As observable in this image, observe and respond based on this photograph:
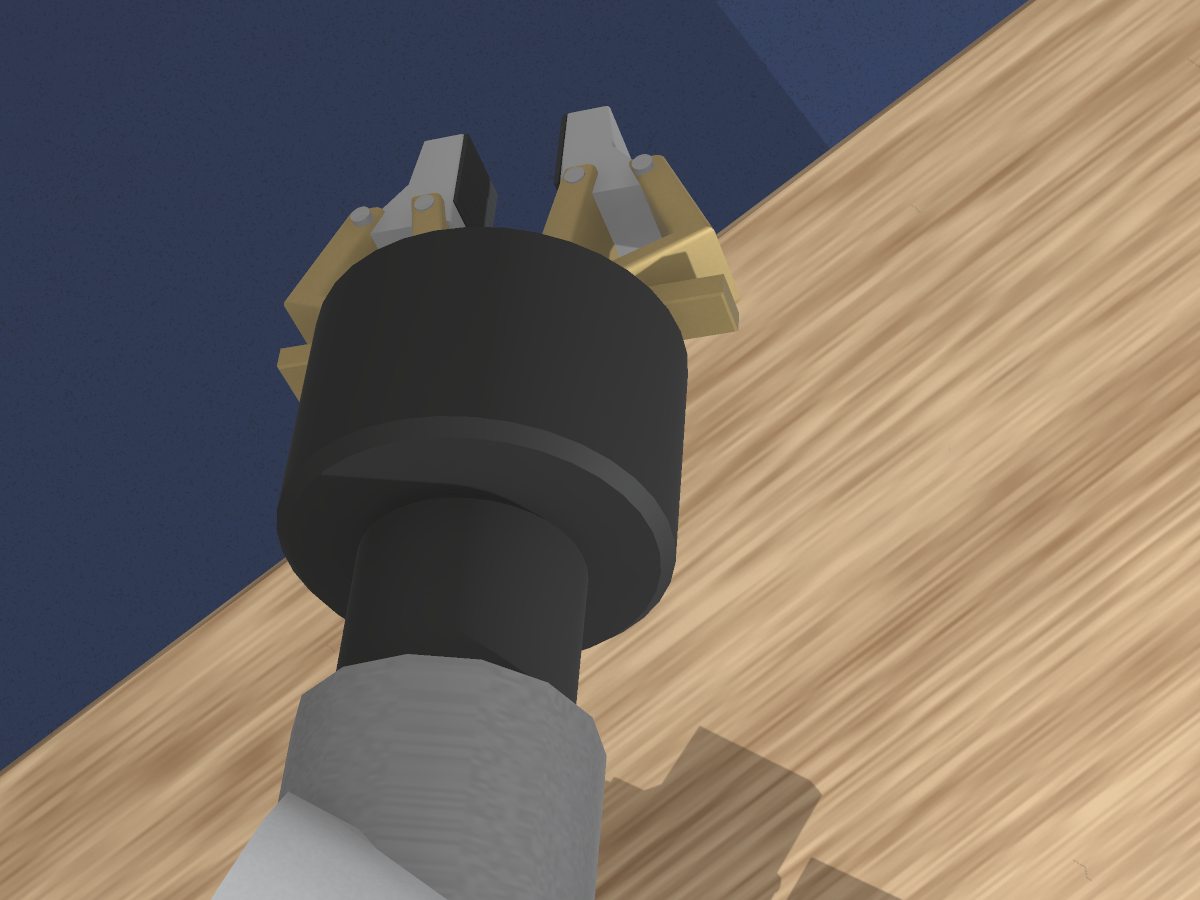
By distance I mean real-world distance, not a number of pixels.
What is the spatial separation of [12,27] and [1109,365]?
3.311 feet

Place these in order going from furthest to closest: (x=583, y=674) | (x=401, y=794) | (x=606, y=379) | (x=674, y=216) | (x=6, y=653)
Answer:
(x=6, y=653), (x=583, y=674), (x=674, y=216), (x=606, y=379), (x=401, y=794)

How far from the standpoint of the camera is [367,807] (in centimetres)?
36.5

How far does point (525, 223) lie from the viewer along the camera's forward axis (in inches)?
63.12

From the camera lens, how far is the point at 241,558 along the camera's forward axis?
1.584 m

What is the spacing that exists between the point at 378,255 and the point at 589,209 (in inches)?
2.12

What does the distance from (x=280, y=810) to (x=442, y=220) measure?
0.164 meters

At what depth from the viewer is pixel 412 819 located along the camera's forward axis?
0.363m

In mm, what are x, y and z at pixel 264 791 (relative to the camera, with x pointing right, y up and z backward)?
(-128, -130, -853)

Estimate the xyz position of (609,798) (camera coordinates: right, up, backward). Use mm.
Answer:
(4, -133, -853)

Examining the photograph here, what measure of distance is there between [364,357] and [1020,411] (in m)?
0.490

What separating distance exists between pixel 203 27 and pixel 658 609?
0.894 metres

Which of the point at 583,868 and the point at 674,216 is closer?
the point at 583,868

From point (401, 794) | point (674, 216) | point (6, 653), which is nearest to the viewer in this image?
point (401, 794)

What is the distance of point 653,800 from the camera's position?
0.853m

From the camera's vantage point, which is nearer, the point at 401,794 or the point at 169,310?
the point at 401,794

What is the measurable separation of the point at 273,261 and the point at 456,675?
4.102ft

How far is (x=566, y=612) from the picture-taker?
0.410m

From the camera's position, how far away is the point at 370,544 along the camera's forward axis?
1.367 ft

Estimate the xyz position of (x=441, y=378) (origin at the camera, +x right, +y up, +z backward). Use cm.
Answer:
(-2.9, 1.3, -40.9)

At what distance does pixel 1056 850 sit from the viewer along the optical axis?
85.2 cm

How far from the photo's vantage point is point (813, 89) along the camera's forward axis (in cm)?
161.1

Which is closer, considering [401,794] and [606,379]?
[401,794]
